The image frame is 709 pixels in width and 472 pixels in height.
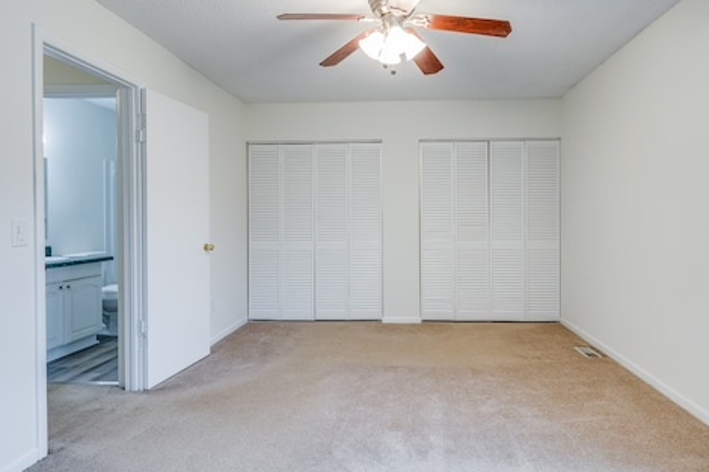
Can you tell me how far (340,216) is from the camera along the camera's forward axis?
15.2 feet

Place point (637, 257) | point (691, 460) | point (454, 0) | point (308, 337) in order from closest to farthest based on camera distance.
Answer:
point (691, 460) → point (454, 0) → point (637, 257) → point (308, 337)

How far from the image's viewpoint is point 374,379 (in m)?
3.06

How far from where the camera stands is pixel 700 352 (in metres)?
2.28

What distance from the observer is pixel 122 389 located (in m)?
2.99

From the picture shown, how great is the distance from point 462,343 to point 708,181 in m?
2.29

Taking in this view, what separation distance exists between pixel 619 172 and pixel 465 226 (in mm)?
1655

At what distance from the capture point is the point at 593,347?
3601 millimetres

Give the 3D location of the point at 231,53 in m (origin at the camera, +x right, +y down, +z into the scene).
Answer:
(-0.91, -1.38, 3.17)

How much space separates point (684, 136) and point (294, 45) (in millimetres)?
2560

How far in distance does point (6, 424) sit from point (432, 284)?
3.51 m

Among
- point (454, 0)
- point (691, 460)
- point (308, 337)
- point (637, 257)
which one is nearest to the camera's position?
point (691, 460)

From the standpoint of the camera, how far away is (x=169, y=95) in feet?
10.7

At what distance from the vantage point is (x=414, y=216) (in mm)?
4546

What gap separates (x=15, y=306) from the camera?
2.02 meters

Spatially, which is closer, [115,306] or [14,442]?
[14,442]

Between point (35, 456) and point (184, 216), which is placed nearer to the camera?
point (35, 456)

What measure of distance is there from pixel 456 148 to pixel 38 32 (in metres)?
3.55

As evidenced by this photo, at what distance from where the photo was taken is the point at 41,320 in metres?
2.16

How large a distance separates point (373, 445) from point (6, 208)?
6.63ft

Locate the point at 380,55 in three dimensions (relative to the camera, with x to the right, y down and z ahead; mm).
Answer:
(152, -1006, 2290)

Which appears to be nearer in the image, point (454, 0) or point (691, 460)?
point (691, 460)

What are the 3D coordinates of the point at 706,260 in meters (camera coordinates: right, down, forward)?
(1.91, 0.13, 2.20)
